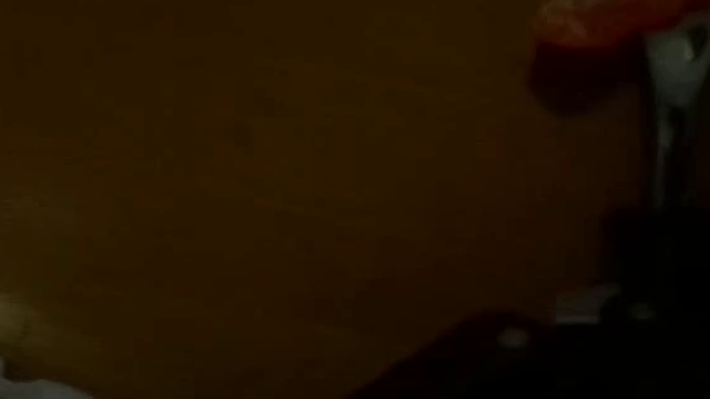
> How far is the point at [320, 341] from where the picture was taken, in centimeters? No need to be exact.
18 cm
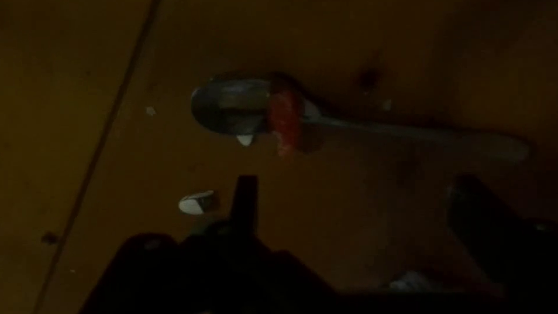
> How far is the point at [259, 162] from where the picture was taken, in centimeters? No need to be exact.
23 cm
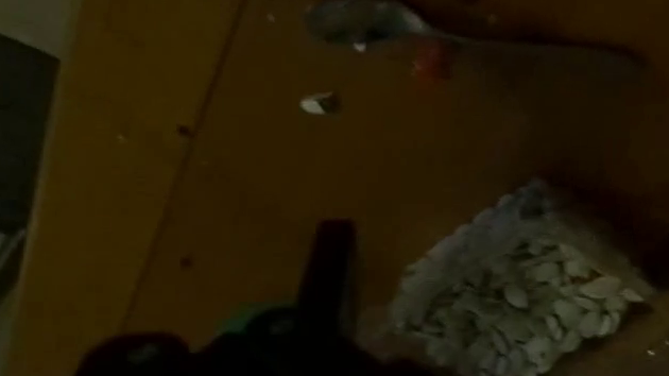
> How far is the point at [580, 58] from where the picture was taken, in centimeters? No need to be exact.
40 cm
